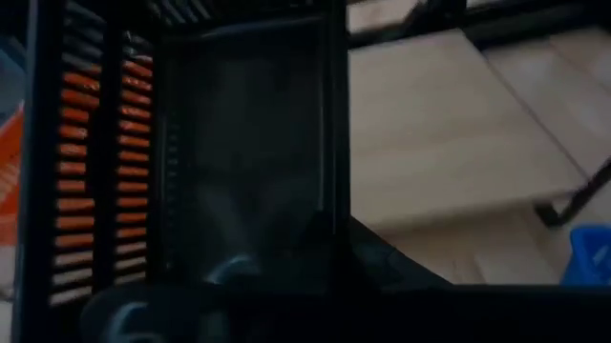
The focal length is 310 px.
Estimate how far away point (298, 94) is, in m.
0.151
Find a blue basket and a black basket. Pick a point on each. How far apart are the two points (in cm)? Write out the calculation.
Blue basket: at (588, 268), depth ≈ 14.4 cm
Black basket: at (185, 167), depth ≈ 15.8 cm
Gap across the image ≈ 20.1 cm
Depth gap = 15.8 − 14.4 = 1.4 cm
Total distance = √(gap across the image² + depth gap²) = √(20.1² + 1.4²) = 20.1 cm
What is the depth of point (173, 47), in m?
0.167
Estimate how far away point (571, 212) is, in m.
0.201
